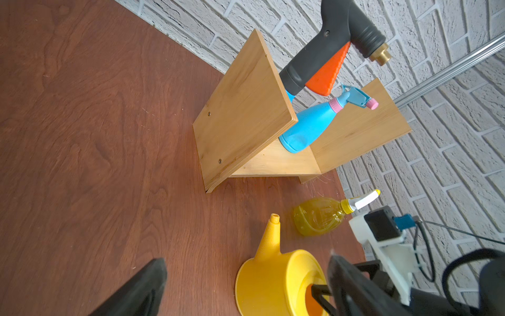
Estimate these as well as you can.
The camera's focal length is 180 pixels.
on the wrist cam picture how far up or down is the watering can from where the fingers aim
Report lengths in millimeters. Down: 157 mm
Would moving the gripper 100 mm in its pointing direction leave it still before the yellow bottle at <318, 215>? Yes
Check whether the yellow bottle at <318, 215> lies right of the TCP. Yes
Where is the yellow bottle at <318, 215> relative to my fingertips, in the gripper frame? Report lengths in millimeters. Right: 173 mm, down: 218 mm, forward: 274 mm
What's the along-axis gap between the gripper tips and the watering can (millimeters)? About 90 mm
